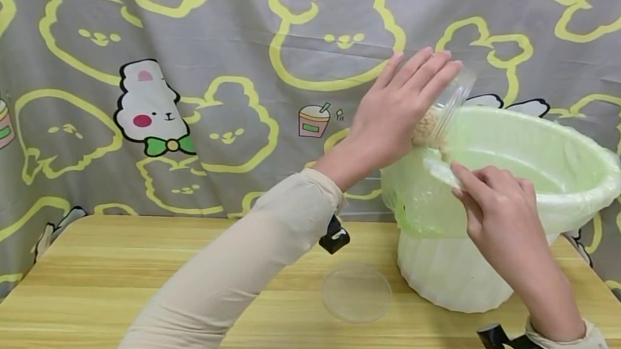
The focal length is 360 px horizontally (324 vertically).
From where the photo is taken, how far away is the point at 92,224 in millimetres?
728

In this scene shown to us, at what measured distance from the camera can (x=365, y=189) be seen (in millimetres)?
715

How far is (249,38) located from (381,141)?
1.030 ft

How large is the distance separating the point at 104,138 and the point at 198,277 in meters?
0.464

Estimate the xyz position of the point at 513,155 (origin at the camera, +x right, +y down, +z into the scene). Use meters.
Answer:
(0.337, -0.034, 0.591)

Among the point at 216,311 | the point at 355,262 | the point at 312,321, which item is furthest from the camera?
the point at 355,262

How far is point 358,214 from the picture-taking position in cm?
75.3

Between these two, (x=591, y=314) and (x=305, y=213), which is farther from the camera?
(x=591, y=314)

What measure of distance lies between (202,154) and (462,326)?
516 millimetres

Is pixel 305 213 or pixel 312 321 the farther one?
pixel 312 321

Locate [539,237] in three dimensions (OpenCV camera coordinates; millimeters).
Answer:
(216, 66, 338)

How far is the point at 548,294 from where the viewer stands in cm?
32.2

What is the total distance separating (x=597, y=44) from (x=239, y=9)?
1.825ft

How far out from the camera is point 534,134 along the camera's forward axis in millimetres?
554

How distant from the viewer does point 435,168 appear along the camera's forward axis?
1.389 feet

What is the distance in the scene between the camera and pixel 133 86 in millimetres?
589

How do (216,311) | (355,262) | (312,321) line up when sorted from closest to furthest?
(216,311) → (312,321) → (355,262)

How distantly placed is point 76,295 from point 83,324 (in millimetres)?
65

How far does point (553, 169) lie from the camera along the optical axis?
54.5 cm

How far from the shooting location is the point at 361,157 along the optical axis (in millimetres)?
365

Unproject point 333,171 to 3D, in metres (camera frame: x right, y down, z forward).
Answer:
(0.023, -0.004, 0.362)

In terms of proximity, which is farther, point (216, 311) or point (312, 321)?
point (312, 321)

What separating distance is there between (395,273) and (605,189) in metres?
0.348
